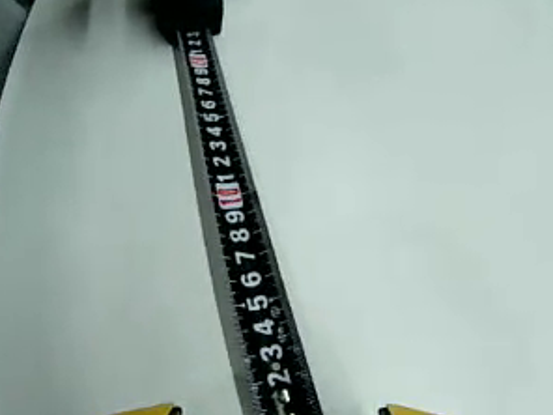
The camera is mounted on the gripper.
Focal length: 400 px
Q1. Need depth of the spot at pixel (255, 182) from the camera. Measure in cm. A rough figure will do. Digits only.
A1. 19

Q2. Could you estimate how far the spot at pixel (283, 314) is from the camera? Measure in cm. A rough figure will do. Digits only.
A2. 15

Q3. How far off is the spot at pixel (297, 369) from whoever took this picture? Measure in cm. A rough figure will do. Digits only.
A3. 14

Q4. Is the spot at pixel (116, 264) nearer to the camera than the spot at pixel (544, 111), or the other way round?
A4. spot at pixel (116, 264)

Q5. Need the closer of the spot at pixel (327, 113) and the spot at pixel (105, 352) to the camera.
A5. spot at pixel (105, 352)

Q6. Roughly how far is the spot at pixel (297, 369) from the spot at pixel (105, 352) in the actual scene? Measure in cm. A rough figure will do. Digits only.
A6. 8

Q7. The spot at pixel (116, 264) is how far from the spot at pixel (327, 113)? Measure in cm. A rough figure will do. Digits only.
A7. 13

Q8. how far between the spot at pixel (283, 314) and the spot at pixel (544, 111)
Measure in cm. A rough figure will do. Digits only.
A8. 21

